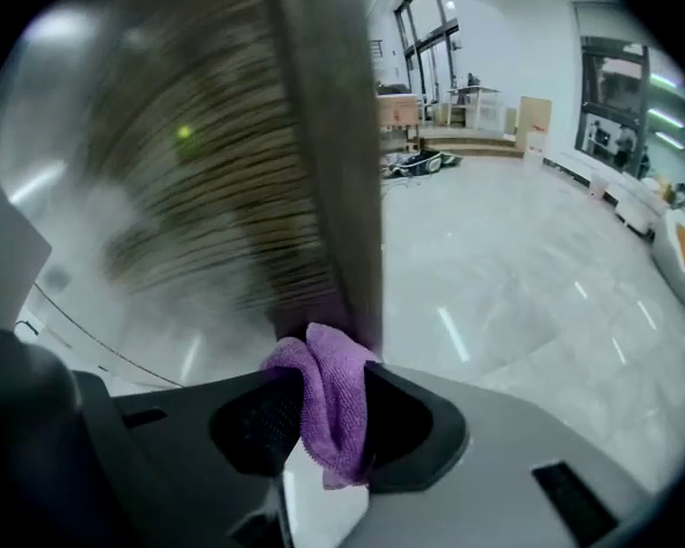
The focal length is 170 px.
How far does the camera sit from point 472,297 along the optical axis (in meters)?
0.522

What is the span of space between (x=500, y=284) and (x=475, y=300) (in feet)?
0.469

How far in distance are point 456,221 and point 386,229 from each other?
1.251ft

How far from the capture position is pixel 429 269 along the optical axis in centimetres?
64.5

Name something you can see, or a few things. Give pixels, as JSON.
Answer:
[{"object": "purple cloth", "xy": [334, 377]}]

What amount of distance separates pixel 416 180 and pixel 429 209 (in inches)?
20.52

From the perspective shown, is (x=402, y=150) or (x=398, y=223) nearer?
(x=398, y=223)

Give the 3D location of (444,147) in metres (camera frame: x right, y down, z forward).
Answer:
(1.271, -1.568, 1.738)

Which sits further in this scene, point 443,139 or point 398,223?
point 443,139

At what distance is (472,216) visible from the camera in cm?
83.2

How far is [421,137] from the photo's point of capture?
190.0cm

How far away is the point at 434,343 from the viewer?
0.452 metres

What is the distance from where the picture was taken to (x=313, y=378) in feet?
0.276

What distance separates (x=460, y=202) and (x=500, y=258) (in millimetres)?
526

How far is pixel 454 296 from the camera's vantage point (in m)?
0.542

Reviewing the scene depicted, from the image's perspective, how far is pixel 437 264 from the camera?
0.652 m

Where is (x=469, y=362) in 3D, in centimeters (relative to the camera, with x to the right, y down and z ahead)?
(34.9, 23.9, 39.0)

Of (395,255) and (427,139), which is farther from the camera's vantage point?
(427,139)
